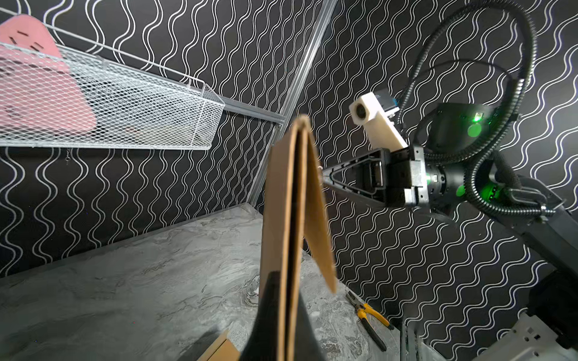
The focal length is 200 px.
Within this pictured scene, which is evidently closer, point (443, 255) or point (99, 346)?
point (99, 346)

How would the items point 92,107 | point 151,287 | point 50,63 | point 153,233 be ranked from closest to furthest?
point 50,63
point 92,107
point 151,287
point 153,233

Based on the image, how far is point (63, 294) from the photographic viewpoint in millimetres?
378

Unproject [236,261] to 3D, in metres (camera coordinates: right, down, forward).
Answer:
(-0.150, 0.263, 0.628)

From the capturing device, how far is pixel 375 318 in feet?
2.17

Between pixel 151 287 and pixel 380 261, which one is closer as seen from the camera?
pixel 151 287

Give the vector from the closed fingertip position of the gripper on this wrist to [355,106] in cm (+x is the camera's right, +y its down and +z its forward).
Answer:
(10.0, -13.7, 19.1)

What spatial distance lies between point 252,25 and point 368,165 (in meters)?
0.54

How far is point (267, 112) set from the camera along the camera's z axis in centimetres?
77.4

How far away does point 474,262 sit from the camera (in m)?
0.58

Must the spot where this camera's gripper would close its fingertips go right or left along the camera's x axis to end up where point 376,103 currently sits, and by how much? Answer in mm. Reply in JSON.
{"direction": "right", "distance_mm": 124}

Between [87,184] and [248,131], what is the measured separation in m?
0.48

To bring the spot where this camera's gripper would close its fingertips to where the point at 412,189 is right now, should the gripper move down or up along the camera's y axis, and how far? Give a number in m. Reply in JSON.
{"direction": "up", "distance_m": 0.031}

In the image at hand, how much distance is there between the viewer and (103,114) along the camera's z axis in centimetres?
28.5

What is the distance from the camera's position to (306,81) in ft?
2.80

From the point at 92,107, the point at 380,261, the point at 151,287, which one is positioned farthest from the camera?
the point at 380,261

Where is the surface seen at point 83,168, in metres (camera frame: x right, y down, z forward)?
(-0.413, -0.005, 0.414)

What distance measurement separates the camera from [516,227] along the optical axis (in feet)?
0.82

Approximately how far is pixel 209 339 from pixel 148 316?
13.0 centimetres

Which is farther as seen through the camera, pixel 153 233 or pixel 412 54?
pixel 412 54

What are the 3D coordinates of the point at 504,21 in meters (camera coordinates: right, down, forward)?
(0.566, -0.360, 0.518)

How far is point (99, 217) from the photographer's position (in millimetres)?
479

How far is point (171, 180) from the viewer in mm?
600

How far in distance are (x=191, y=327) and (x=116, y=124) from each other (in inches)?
15.55

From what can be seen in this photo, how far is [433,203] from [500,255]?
20.90 inches

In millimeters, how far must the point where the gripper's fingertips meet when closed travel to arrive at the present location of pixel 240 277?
556

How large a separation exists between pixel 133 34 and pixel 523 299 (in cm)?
108.4
